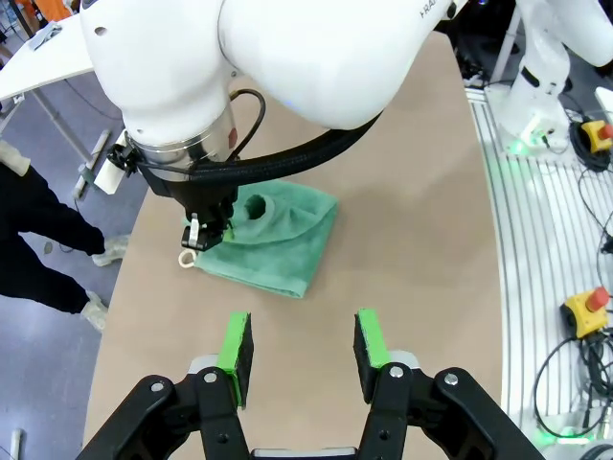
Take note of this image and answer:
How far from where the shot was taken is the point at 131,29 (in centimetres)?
14.9

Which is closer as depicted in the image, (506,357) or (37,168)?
(506,357)

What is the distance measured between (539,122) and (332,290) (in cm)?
64.1

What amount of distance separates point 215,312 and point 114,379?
19.3 centimetres

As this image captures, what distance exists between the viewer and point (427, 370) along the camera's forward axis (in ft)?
1.346

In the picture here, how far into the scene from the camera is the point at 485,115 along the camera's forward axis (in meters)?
0.769

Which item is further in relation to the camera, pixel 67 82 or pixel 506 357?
pixel 67 82

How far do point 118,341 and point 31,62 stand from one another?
4.584 ft

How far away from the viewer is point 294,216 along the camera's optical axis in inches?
20.47

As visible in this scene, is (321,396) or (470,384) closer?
(470,384)

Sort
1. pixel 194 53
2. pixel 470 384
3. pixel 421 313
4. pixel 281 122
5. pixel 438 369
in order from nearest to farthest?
pixel 470 384, pixel 194 53, pixel 438 369, pixel 421 313, pixel 281 122

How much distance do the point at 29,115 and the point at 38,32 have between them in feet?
5.168

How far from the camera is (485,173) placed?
534mm

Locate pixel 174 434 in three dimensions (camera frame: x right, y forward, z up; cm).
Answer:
(-4.2, 9.6, -6.4)

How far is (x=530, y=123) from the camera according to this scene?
66.1cm

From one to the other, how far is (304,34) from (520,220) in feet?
2.182

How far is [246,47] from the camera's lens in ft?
0.567

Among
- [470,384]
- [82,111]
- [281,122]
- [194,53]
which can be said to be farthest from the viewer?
[82,111]

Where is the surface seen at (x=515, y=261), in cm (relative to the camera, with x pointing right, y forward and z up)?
(42.0, 59.9, -4.4)

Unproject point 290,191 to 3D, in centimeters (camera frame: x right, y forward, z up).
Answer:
(-2.0, 54.3, 7.4)

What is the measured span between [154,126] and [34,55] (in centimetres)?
158.2

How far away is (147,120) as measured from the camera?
216mm

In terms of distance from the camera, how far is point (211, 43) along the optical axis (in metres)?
0.180
